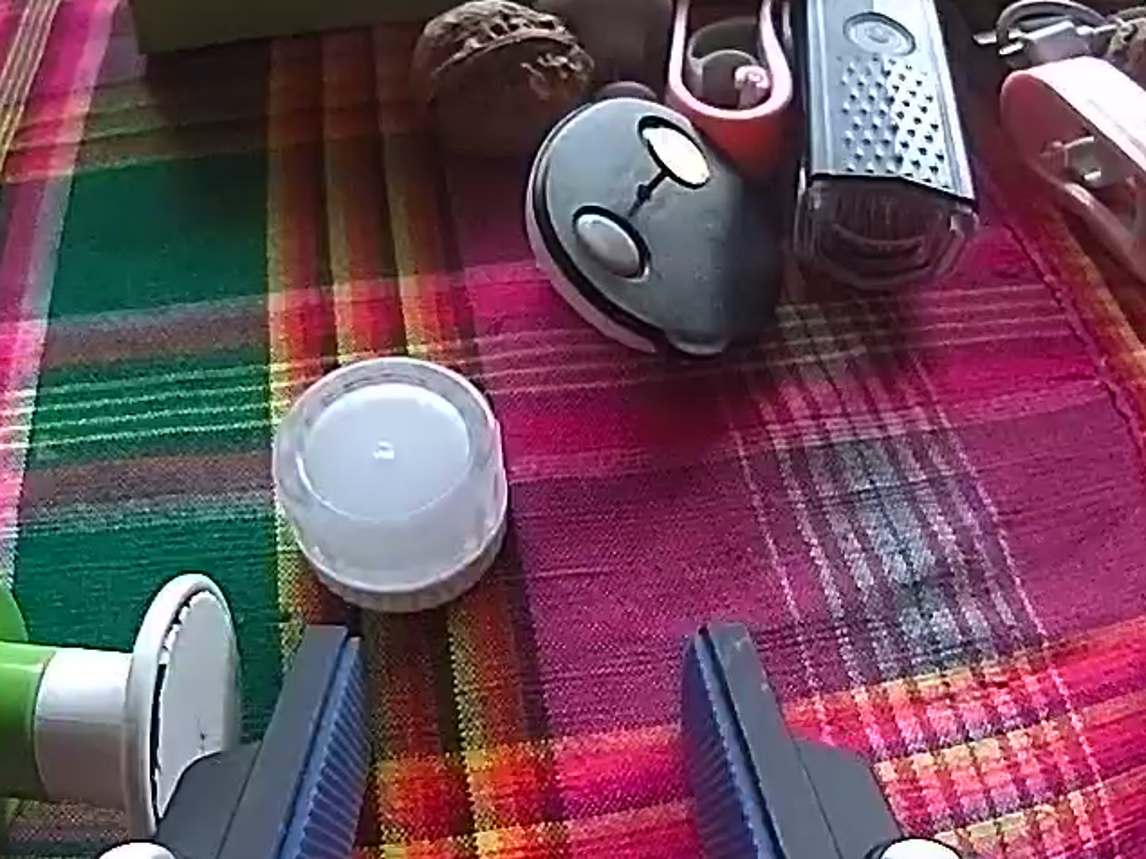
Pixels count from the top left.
**Tell me if the white cap would slide into a 5 centimetres opening without touching the sides.
A) Yes
B) No**
A

**The pink clip seen at column 1089, row 129 and the white cap seen at column 388, row 455: distance?
A) 13.0 centimetres
B) 21.1 centimetres
C) 8.0 centimetres**
A

**How far does the camera sit from the pink clip seen at column 1089, row 129?
A) 16.9 centimetres
B) 5.3 centimetres
C) 9.5 centimetres
D) 3.0 centimetres**
A

